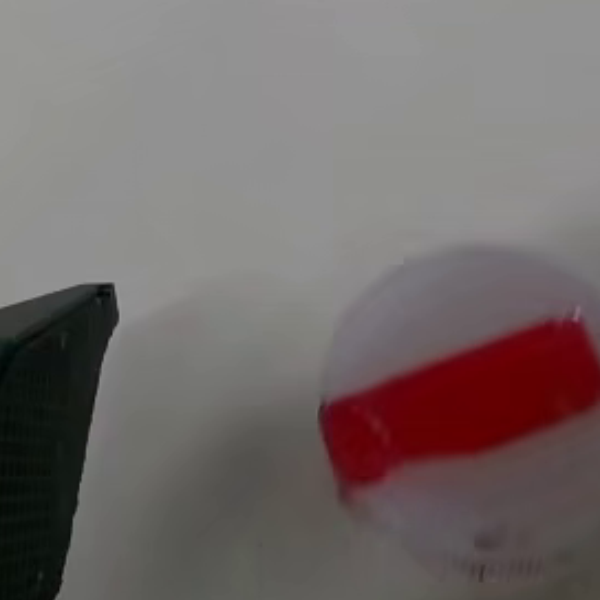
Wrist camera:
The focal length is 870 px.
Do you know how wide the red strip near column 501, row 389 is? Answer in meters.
0.010

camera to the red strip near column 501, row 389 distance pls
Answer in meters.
0.090

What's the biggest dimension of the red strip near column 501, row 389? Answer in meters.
0.030

